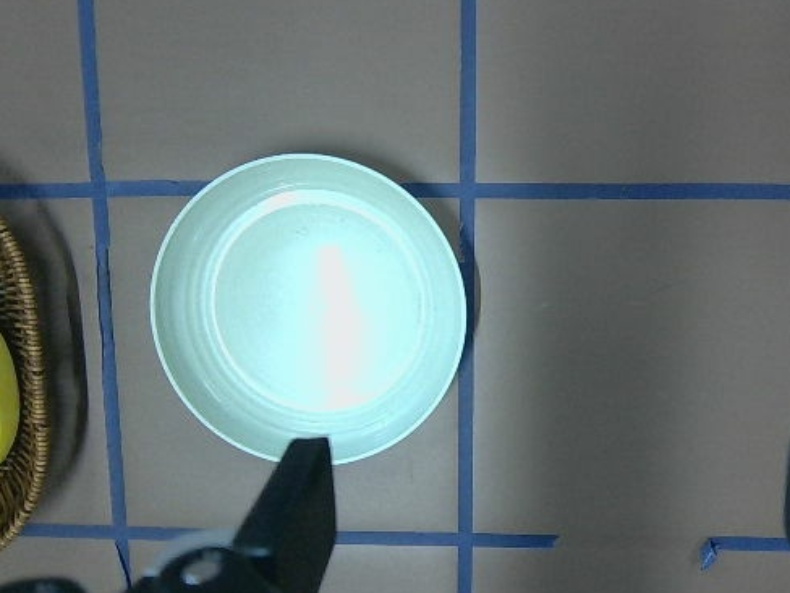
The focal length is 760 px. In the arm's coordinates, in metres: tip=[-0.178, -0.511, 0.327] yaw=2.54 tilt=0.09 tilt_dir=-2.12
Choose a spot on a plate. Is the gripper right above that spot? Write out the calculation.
Plate: at (308, 295)
Going straight down, the gripper lands at: (536, 273)
Gap right in the image ≈ -0.148 m
Gap up in the image ≈ -0.013 m
Image right, in the arm's axes = (cos(yaw), sin(yaw)) = (cos(2.54), sin(2.54)) = (-0.824, 0.566)
Image up, in the arm's axes = (-sin(yaw), cos(yaw)) = (-0.566, -0.824)
Move = gap right · image right + gap up · image up = -0.148 · (-0.824, 0.566) + (-0.013) · (-0.566, -0.824) = (0.129, -0.073) m
Target = tip + move = (-0.178, -0.511) + (0.129, -0.073) = (-0.049, -0.584) m
Length of the move = √(0.129² + (-0.073)²) = 0.148 m
Lined up (within 0.02 m)? 0.148 ≥ 0.02, so no
